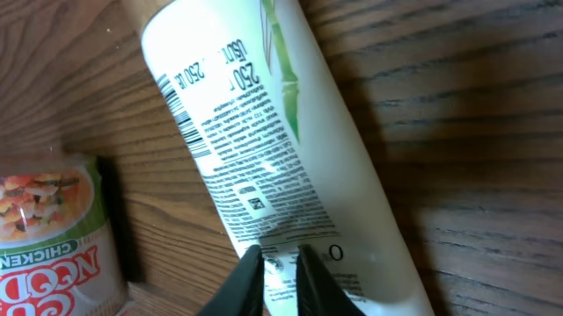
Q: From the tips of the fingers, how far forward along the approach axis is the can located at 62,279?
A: 4.1 cm
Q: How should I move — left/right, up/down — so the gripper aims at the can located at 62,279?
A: 12.0 cm to the left, 5.6 cm down
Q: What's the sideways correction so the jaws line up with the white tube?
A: 1.4 cm to the left
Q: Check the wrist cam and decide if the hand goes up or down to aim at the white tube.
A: up
